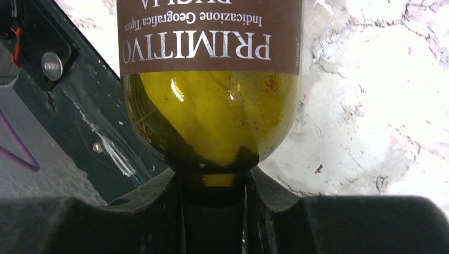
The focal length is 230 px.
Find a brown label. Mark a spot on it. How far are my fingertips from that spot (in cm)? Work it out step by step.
Where the fingertips would meet: pixel (217, 157), depth ≈ 14.9 cm
Brown label: pixel (238, 35), depth ≈ 7.8 cm
Forward = object depth - fingertip depth = 7.8 - 14.9 = -7.1 cm
Right of the fingertips ≈ 0.9 cm
Down from the fingertips ≈ -5.0 cm
Distance = √(forward² + right² + down²) = √((-7.1)² + 0.9² + (-5.0)²) = 8.7 cm
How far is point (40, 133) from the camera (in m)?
0.28
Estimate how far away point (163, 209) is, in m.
0.08
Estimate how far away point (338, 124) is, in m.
0.18
